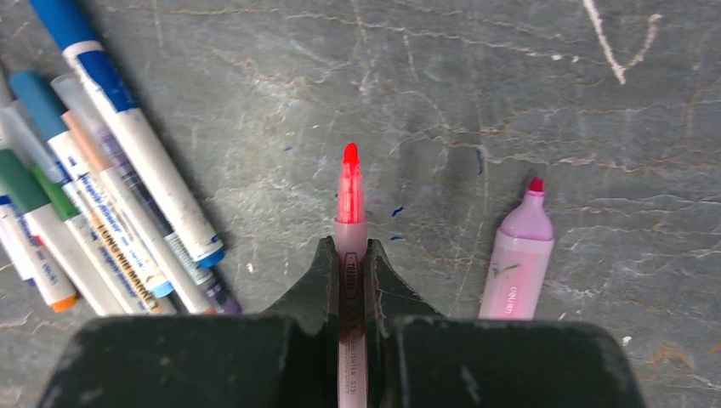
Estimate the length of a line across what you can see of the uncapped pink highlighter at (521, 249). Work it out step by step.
Physical size ≈ 2.3 cm
Edges: (494, 244), (549, 256)
Apparent size = √((549 - 494)² + (256 - 244)²) = 56 px
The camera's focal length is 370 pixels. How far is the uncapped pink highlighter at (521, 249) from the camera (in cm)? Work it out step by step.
Distance = focal length · physical size / apparent size = 370 · 2.3 / 56 = 15.2 cm
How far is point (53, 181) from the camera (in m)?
0.178
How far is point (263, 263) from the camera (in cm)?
19.0
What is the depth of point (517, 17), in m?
0.141
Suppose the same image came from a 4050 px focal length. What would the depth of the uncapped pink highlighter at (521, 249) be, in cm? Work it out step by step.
Distance = focal length · physical size / apparent size = 4050 · 2.3 / 56 = 166.3 cm
